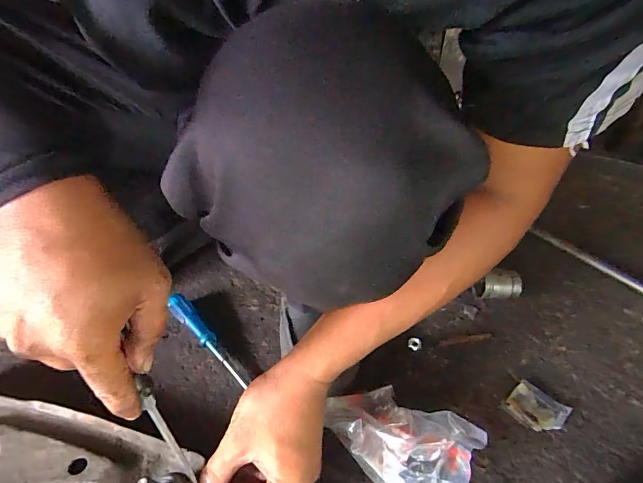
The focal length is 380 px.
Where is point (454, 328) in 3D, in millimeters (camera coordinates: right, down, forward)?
(196, 128, 564)

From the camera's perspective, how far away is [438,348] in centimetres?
52.7

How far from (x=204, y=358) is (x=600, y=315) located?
604mm

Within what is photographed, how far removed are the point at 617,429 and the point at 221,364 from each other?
47.8 cm

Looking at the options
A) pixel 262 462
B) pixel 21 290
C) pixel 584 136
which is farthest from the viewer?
pixel 262 462

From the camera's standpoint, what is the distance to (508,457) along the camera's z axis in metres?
0.408

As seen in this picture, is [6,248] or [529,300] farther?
[529,300]

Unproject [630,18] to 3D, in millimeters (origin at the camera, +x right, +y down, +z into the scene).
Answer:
(138, -100, 171)

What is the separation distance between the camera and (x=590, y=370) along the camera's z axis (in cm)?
50.9

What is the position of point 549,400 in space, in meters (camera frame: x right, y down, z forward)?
(0.271, 0.189, 0.455)

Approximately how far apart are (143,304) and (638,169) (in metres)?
1.312

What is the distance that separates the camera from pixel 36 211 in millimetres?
214

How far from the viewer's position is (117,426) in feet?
1.292

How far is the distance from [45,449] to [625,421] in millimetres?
629

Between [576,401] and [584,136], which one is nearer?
[584,136]

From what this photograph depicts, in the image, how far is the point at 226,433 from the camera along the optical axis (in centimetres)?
32.8

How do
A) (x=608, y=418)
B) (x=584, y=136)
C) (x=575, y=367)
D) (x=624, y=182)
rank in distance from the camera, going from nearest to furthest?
(x=584, y=136) < (x=608, y=418) < (x=575, y=367) < (x=624, y=182)

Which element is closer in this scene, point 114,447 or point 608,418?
point 114,447

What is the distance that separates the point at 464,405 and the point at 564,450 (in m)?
0.106

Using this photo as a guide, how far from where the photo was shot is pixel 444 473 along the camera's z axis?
36.6 centimetres

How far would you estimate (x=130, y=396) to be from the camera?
0.847 feet

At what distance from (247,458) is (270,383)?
62mm

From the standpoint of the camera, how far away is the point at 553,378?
0.496m
